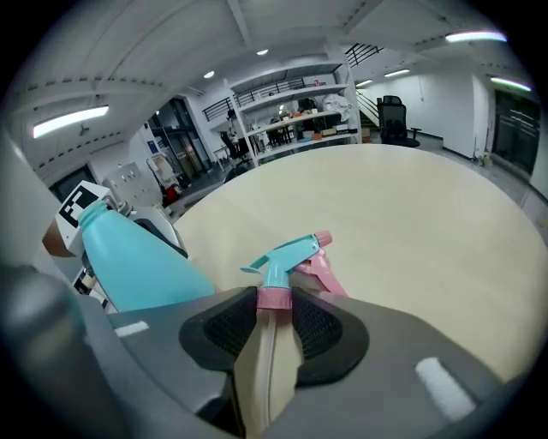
Operator: What's the camera depth reading for point x=169, y=147? I need it in meters.
Robot: approximately 3.72 m
Operator: Compute the depth of point x=337, y=113 in camera coordinates. I need it in meters.
Robot: approximately 1.69 m
Operator: what depth is point x=307, y=132 at
I need it in meters.
Robot: approximately 2.12 m
Operator: Point x=306, y=129 to point x=169, y=147, how far? I need it in meters.
Robot: approximately 5.00 m
Operator: If you measured from the camera, how much farther would point x=372, y=117 be than point x=275, y=151? I need it in meters.
Robot: approximately 1.43 m
Operator: Point x=264, y=161 is how far from the camera? I need it in meters.
Robot: approximately 2.48 m
Operator: Distance of point x=306, y=129 from the lens? I need it in meters.
Robot: approximately 2.22 m
Operator: Report the point-to-point distance between point x=264, y=161 and point x=275, y=151. I need it in meters.
Robot: approximately 0.43 m
